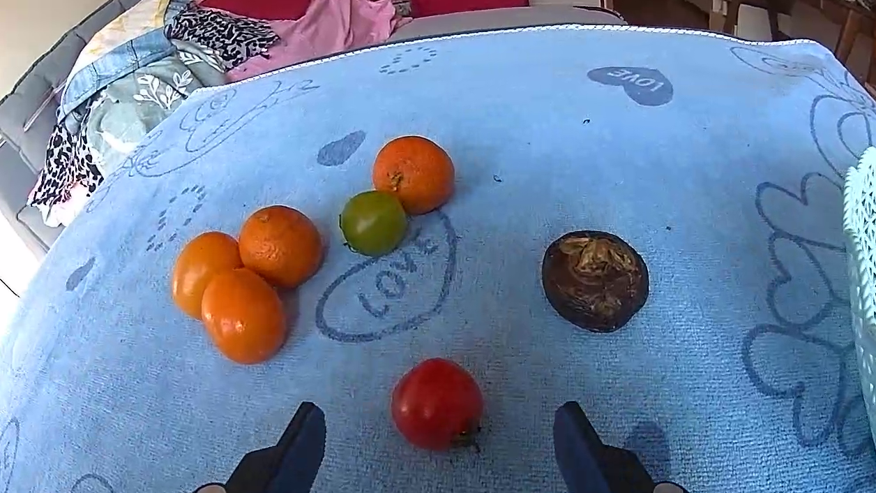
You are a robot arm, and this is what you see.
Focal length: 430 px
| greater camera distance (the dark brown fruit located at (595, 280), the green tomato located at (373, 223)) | green tomato |
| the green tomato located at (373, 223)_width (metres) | 0.029 |
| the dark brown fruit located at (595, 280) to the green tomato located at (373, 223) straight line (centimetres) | 9.6 |
